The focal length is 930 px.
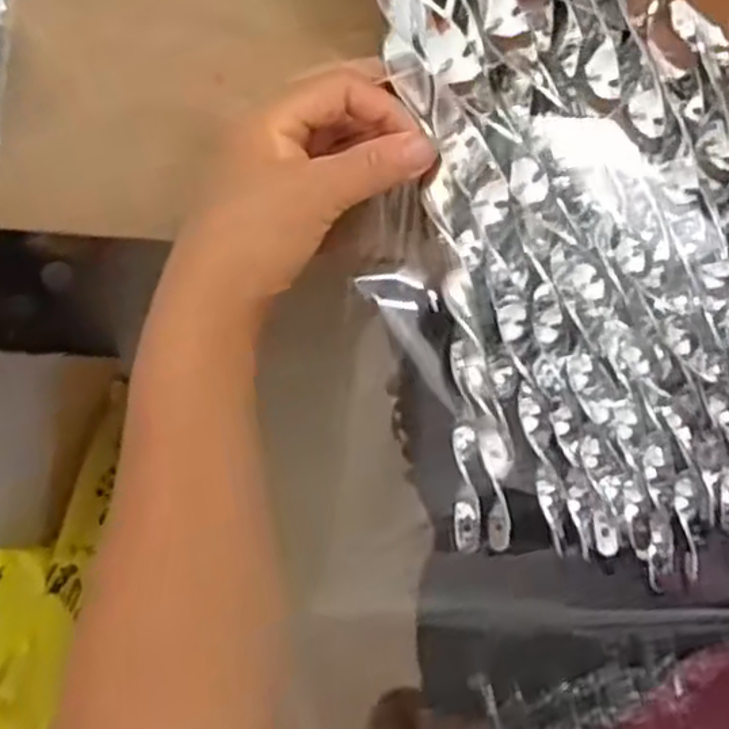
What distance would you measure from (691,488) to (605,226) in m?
0.12

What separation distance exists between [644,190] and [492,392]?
0.11 metres

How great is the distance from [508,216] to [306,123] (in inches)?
3.68

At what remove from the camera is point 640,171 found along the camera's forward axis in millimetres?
384

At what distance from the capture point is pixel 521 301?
0.40m

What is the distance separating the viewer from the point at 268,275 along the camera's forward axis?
374 mm

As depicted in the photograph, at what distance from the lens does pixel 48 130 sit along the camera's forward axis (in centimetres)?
45.6

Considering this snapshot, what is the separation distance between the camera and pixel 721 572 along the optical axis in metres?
0.40

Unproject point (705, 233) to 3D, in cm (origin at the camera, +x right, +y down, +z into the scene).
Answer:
(14.9, -5.7, 38.5)

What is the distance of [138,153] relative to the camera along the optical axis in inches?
17.92

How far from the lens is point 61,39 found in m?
0.46

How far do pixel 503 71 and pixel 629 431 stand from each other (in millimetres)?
167

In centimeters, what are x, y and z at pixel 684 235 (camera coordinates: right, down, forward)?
(13.9, -5.6, 38.3)

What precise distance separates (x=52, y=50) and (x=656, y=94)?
0.29 meters

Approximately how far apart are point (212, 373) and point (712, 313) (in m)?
0.21

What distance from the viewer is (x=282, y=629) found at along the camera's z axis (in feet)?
1.29

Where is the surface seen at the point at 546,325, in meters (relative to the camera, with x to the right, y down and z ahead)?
(0.079, -0.017, 0.397)

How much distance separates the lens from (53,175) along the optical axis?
454 millimetres
